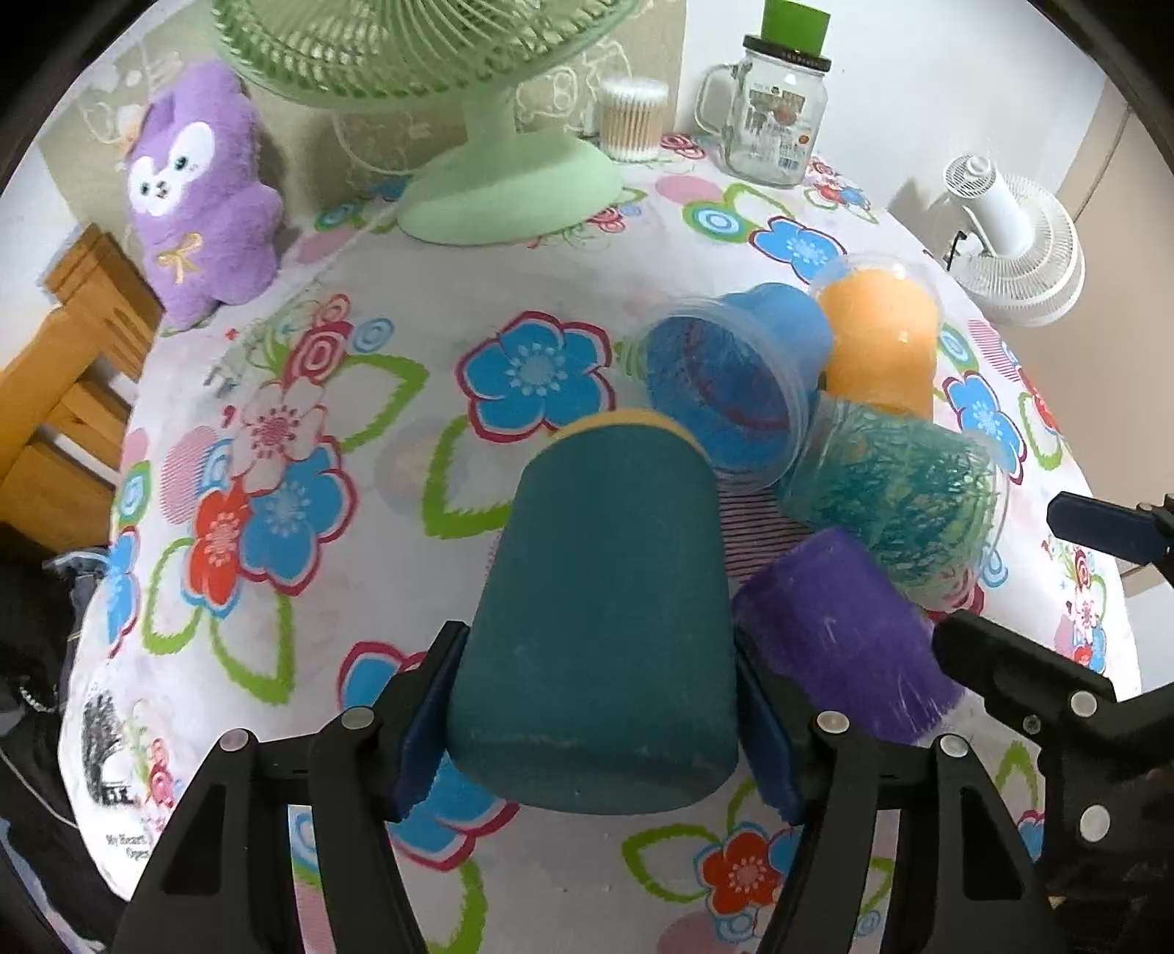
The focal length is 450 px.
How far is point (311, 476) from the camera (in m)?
0.191
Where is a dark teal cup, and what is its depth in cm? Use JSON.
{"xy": [593, 700], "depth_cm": 7.3}
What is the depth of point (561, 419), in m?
0.202
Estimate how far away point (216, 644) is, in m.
0.158
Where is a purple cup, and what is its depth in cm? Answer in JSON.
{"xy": [825, 617], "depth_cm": 11.8}
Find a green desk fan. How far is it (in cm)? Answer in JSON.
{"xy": [491, 194], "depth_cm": 24.9}
